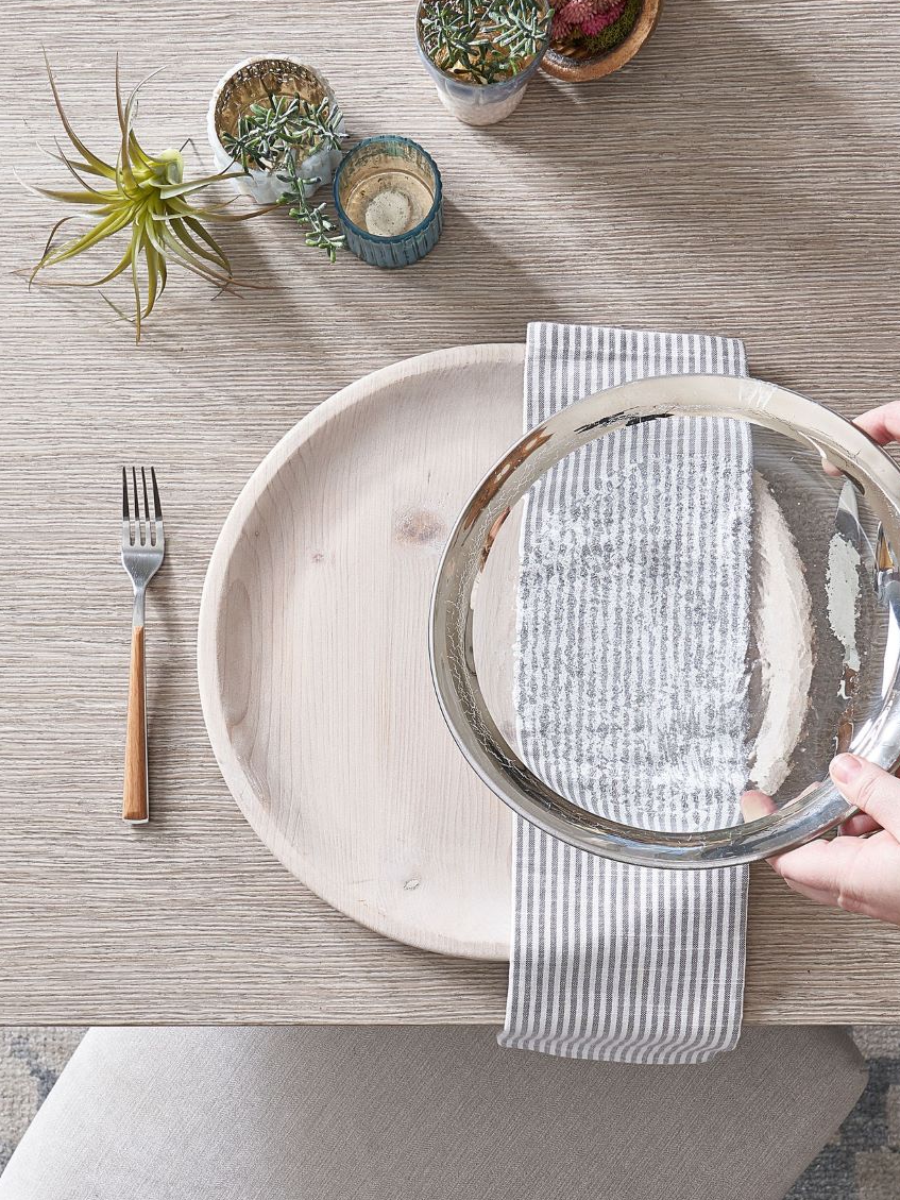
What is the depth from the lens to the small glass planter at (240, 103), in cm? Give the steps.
Opposite edges: (273, 55), (273, 203)
Actual size parallel to the image plane ~ 10.0 cm
Size in the image = 203 - 55 = 148 px
Focal length ~ 1160 px
Depth = focal length * actual size / size in the image = 1160 * 10.0 / 148 = 78.4 cm
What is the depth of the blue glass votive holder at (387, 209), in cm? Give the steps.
Opposite edges: (387, 135), (387, 267)
Actual size parallel to the image plane ~ 9.1 cm
Size in the image = 267 - 135 = 132 px
Depth = focal length * actual size / size in the image = 1160 * 9.1 / 132 = 80.0 cm
